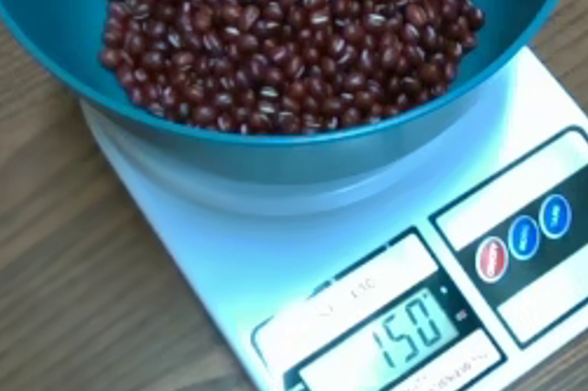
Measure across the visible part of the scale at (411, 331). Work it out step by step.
Actual size ≈ 15.0 cm
Opposite edges: (209, 308), (556, 80)
Size in the image = √((556 − 209)² + (308 − 80)²) = 415 px
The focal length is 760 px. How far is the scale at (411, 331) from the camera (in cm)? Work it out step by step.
Distance from the camera = focal length × actual size / size in the image = 760 × 15.0 / 415 = 27.5 cm
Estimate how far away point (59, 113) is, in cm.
29.1
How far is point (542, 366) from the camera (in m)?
0.272
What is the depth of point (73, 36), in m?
0.234
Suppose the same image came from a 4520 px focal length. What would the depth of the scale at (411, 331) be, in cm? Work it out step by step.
Distance from the camera = focal length × actual size / size in the image = 4520 × 15.0 / 415 = 163.4 cm
